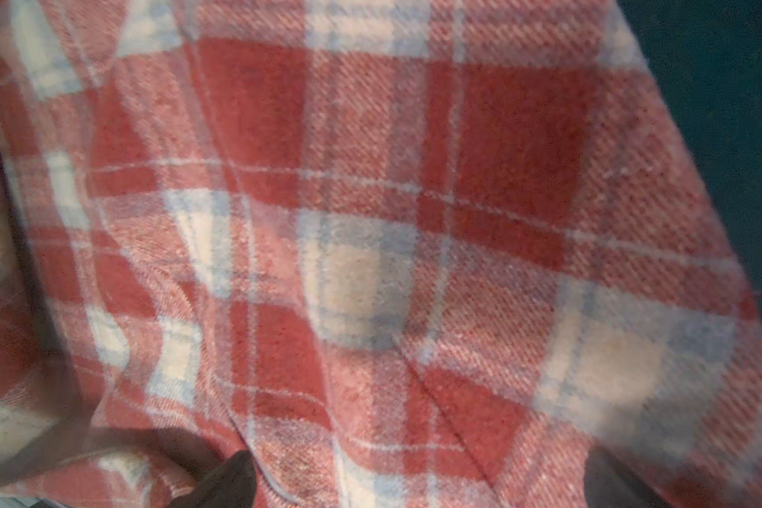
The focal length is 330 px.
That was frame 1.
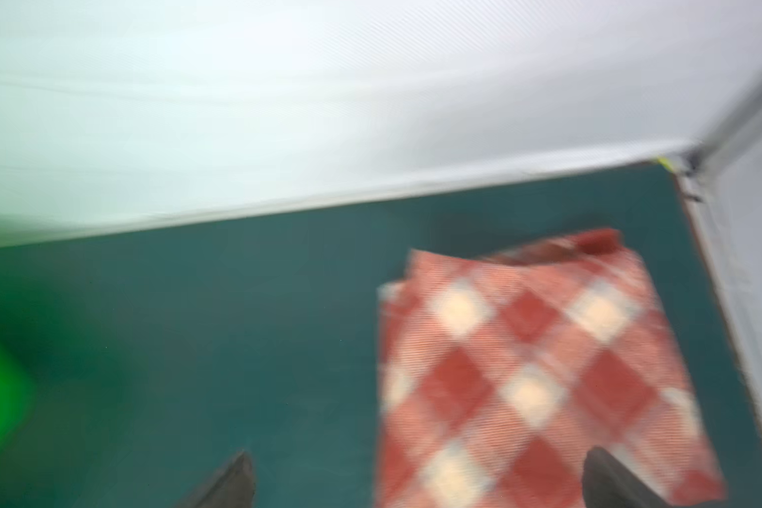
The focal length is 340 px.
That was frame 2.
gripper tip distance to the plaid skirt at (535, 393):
22.1 centimeters.
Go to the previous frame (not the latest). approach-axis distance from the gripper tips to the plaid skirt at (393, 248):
3.6 centimeters.
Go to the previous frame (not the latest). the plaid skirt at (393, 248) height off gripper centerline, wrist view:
Up by 4.8 centimeters.
